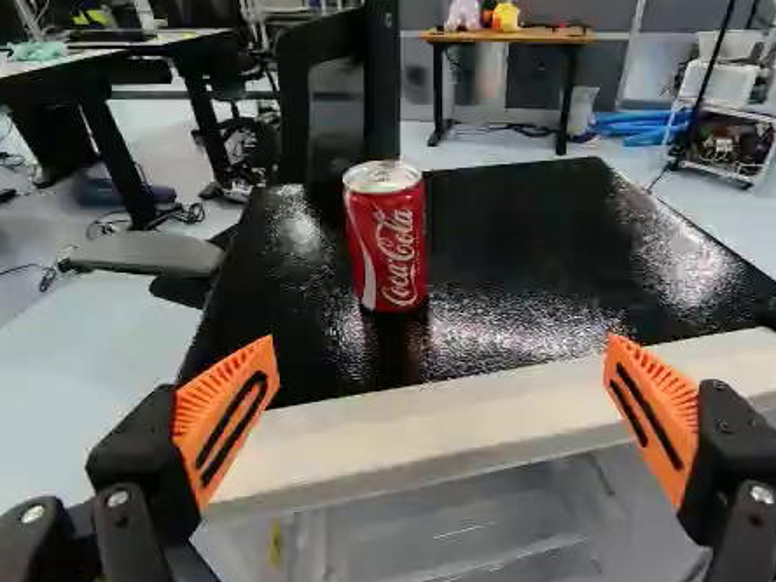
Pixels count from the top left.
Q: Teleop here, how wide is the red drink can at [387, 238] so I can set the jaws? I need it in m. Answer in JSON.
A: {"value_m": 0.055}
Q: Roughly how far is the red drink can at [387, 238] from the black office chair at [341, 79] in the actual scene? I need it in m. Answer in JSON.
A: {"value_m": 0.486}
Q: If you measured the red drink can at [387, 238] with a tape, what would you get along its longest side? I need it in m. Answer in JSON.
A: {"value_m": 0.113}
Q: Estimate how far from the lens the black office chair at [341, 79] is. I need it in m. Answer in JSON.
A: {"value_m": 0.671}
